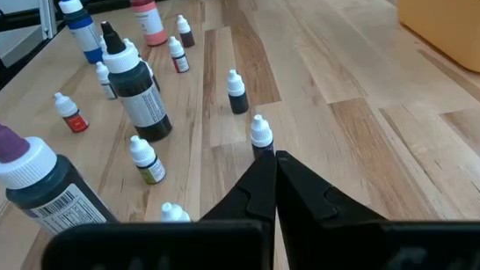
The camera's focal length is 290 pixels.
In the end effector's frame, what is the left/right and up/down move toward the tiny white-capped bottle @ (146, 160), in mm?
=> Left by 95 millimetres, down by 61 millimetres
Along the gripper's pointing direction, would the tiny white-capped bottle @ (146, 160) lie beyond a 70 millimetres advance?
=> Yes
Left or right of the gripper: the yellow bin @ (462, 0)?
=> Right
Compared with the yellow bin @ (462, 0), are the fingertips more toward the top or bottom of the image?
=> Bottom
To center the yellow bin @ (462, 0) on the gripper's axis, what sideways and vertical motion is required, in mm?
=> Right by 192 millimetres, up by 62 millimetres
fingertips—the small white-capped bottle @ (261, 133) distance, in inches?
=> About 4.5 inches
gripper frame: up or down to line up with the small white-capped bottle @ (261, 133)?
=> Down
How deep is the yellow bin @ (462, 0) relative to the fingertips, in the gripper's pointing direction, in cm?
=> About 19.3 centimetres
